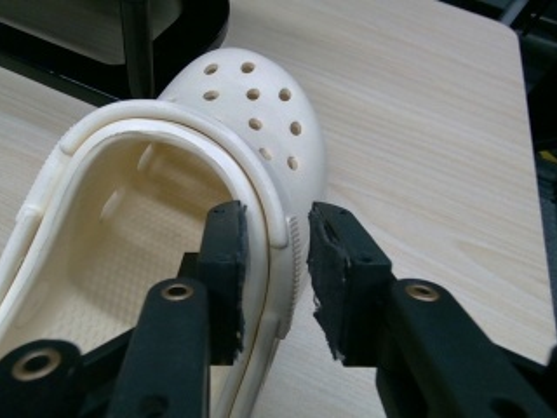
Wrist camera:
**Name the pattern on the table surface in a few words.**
Light wood grain

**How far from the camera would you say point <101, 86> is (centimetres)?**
23.6 centimetres

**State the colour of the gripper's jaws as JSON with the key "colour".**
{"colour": "black"}

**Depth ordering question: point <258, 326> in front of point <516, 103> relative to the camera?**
yep

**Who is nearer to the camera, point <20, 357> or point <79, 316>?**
point <20, 357>

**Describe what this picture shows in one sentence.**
A black two-jawed gripper is positioned around the side of a cream-coloured clog with holes in its toe, which sits on a pale wood-grain table near a black stand.

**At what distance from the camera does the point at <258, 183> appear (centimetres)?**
10.8 centimetres

